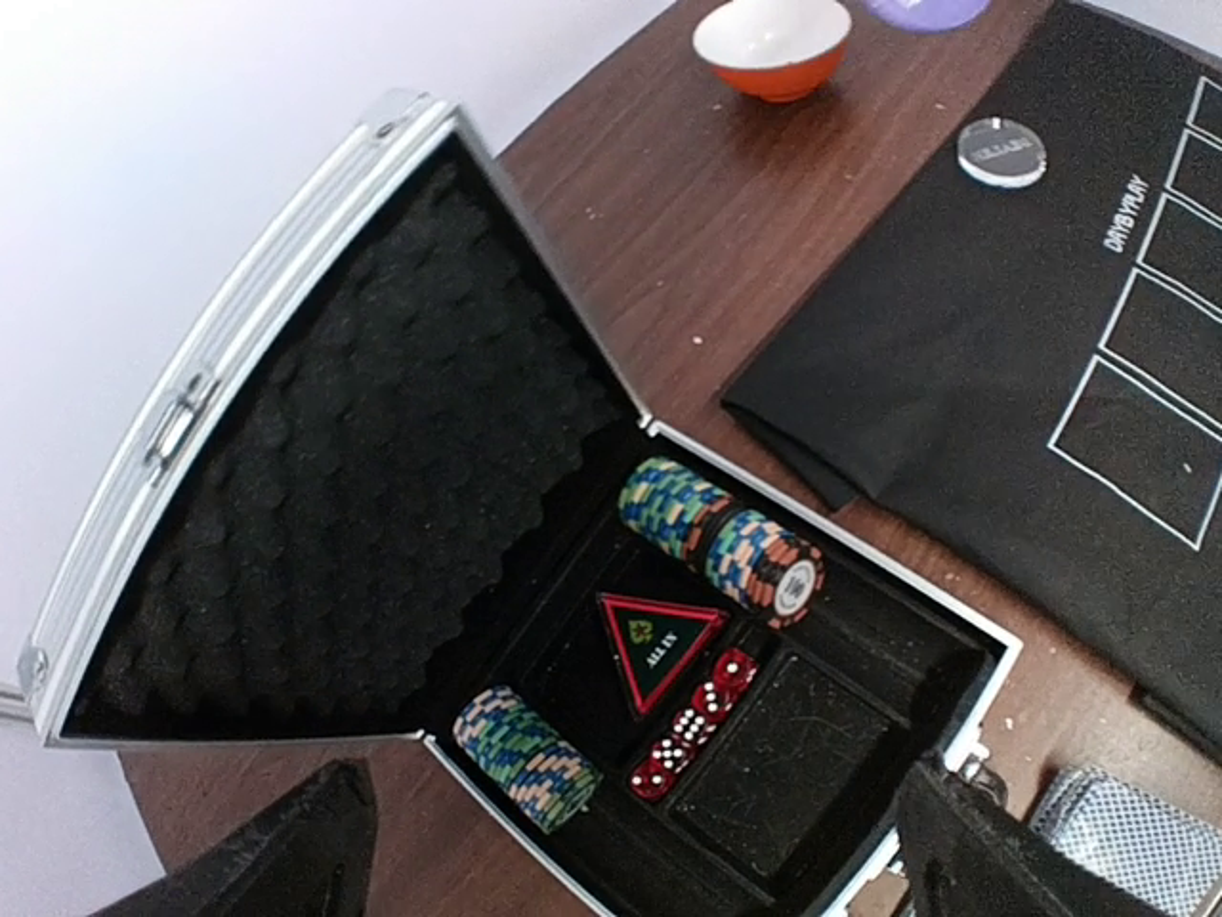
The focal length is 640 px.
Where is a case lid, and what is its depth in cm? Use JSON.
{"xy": [367, 415], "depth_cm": 18.6}
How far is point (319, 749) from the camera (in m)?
0.355
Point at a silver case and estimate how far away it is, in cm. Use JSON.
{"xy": [401, 132], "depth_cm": 13.5}
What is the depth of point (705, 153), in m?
0.429
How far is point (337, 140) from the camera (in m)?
0.416
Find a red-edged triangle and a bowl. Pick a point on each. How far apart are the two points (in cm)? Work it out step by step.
Red-edged triangle: at (659, 639), depth ≈ 30.3 cm
Bowl: at (774, 48), depth ≈ 42.5 cm
Difference in the image plane ≈ 43.0 cm
Depth difference = 42.5 - 30.3 = 12.2 cm
Distance = √(difference in the image plane² + depth difference²) = √(43.0² + 12.2²) = 44.7 cm
